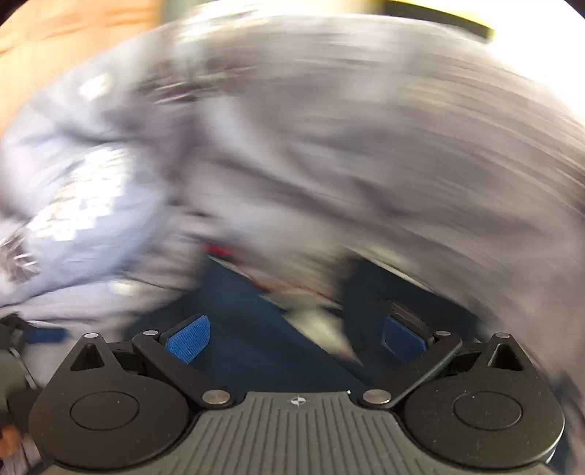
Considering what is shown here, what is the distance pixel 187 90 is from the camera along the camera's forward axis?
290 millimetres

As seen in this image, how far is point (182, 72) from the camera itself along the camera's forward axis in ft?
0.918

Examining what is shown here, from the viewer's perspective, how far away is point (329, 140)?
0.264m

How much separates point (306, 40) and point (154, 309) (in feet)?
1.113

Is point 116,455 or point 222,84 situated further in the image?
point 222,84

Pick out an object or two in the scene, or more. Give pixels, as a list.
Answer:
- navy garment [255,329]

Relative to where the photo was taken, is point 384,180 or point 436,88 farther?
point 384,180

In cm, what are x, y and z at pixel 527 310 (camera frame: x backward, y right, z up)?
(-23.1, 26.1, -6.6)

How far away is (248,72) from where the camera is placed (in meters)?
0.265

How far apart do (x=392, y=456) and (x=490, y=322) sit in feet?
1.014

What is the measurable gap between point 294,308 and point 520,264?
0.822 feet

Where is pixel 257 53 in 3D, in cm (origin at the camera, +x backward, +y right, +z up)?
(-25.0, -4.7, 22.6)

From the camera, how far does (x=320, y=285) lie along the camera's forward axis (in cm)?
31.9

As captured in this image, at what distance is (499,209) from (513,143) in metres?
0.067

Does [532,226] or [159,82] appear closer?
[532,226]

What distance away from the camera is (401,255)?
0.327m

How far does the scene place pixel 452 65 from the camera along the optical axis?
19.0 centimetres

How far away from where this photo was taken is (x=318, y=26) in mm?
226
